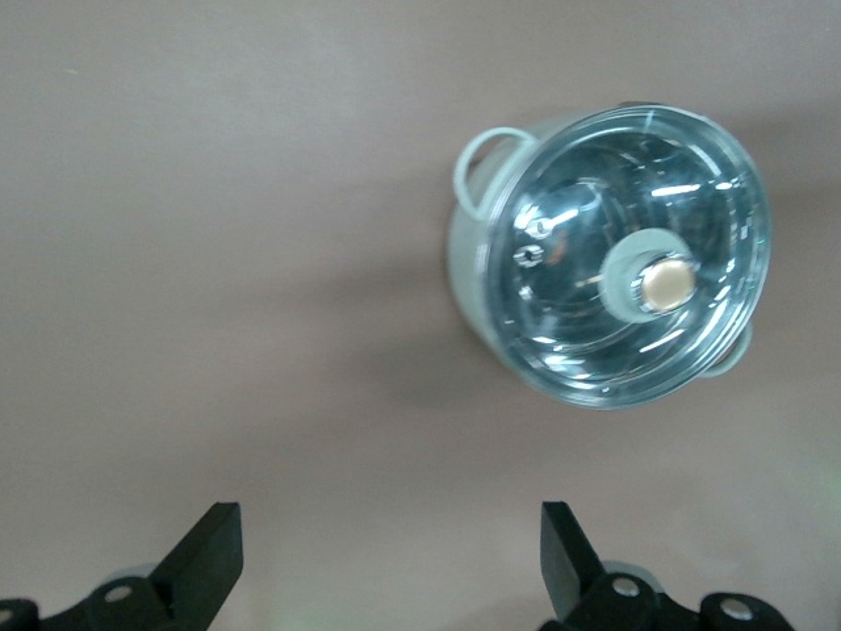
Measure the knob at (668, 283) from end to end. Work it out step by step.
Actual size ≈ 3.4 cm
Edges: (668, 260), (668, 310)
Apparent size = 310 - 260 = 50 px
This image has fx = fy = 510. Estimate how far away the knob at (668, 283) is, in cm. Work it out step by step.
Depth = focal length * actual size / apparent size = 510 * 3.4 / 50 = 34.7 cm
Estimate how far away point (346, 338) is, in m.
0.520
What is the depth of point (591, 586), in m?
0.108
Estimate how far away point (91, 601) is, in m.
0.102
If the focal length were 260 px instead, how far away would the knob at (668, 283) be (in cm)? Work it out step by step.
Depth = focal length * actual size / apparent size = 260 * 3.4 / 50 = 17.7 cm
